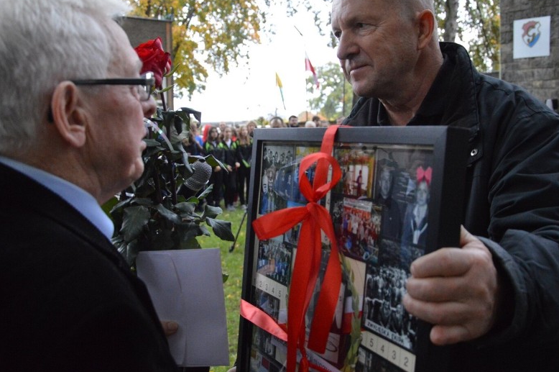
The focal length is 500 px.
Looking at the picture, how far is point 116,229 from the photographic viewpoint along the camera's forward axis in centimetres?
194

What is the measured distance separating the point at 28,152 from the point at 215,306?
2.48 feet

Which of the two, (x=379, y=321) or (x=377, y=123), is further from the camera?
(x=377, y=123)

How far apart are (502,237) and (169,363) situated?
2.79 ft

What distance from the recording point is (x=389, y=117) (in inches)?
78.4

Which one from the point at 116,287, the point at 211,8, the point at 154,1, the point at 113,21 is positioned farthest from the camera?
the point at 154,1

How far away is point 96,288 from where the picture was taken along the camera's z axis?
3.16ft

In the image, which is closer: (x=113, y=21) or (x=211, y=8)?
(x=113, y=21)

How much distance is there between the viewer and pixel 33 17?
107cm

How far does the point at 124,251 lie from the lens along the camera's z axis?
70.9 inches

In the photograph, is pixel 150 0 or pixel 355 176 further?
pixel 150 0

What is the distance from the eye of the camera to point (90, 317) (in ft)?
3.04

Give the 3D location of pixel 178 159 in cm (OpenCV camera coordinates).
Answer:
(-39, -10, 195)

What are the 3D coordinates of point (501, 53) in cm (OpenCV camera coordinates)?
(668, -397, 1515)

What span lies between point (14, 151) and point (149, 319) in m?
0.49

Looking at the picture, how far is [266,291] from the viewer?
1.46 metres

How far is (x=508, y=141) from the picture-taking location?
55.0 inches

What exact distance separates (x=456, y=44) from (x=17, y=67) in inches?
57.5

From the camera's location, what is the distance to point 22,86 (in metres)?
1.07

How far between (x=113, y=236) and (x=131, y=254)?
153 mm

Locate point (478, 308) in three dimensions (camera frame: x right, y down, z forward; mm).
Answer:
(368, 225, 934)

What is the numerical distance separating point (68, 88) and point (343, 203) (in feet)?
2.18

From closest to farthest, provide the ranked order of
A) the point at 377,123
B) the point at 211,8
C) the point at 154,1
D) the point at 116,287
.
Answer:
the point at 116,287 < the point at 377,123 < the point at 211,8 < the point at 154,1
